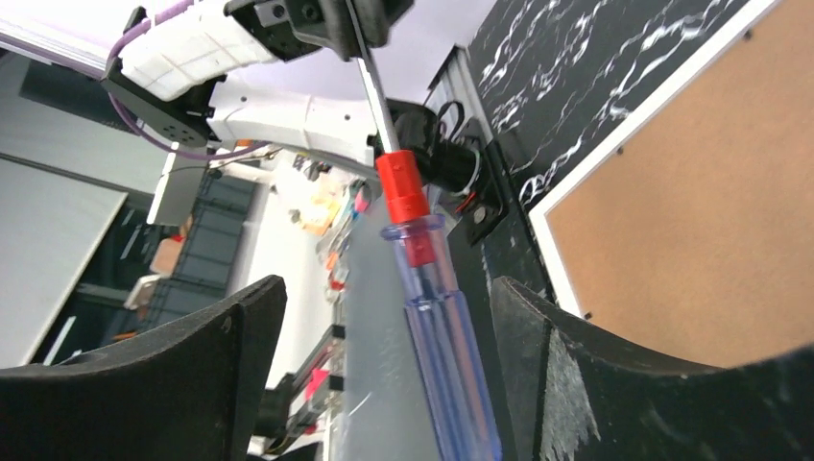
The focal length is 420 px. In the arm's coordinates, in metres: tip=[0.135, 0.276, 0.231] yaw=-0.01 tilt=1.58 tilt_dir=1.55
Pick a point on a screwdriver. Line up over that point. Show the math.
Screwdriver: at (439, 322)
Where the gripper would land: (720, 383)
Gap right in the image ≈ 0.008 m (as if seen from straight overhead; perspective puts the point's pixel left of the landing spot)
Gap up in the image ≈ -0.015 m (as if seen from straight overhead; perspective puts the point's pixel above the landing spot)
Image right, in the arm's axes = (cos(yaw), sin(yaw)) = (cos(-0.01), sin(-0.01)) = (1.000, -0.010)
Image up, in the arm's axes = (-sin(yaw), cos(yaw)) = (0.010, 1.000)
Move = gap right × image right + gap up × image up = 0.008 × (1.000, -0.010) + (-0.015) × (0.010, 1.000) = (0.008, -0.015) m
Goal = tip + move = (0.135, 0.276) + (0.008, -0.015) = (0.143, 0.261) m
Length of the move = √(0.008² + (-0.015)²) = 0.017 m
Lined up to begin with (within 0.02 m)? 0.017 < 0.02, so yes
